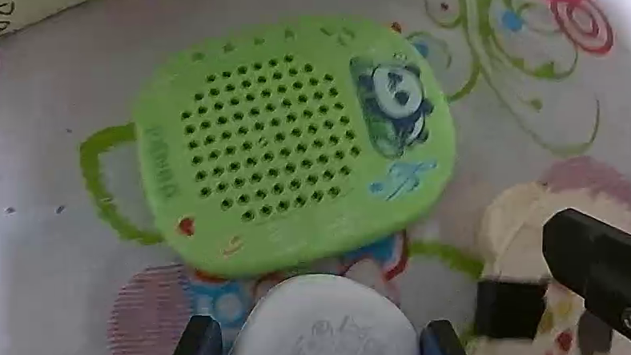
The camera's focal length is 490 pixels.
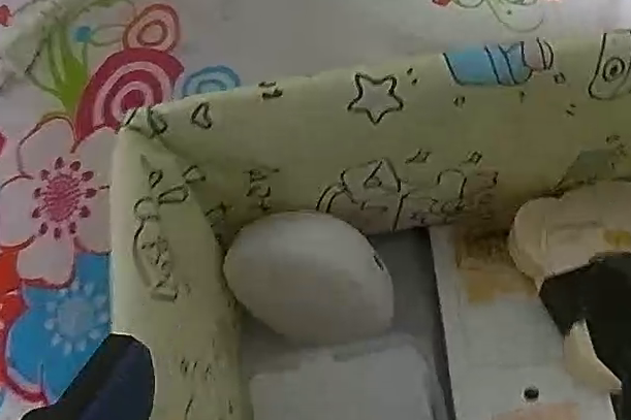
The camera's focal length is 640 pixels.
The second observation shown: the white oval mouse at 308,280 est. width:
0.047 m
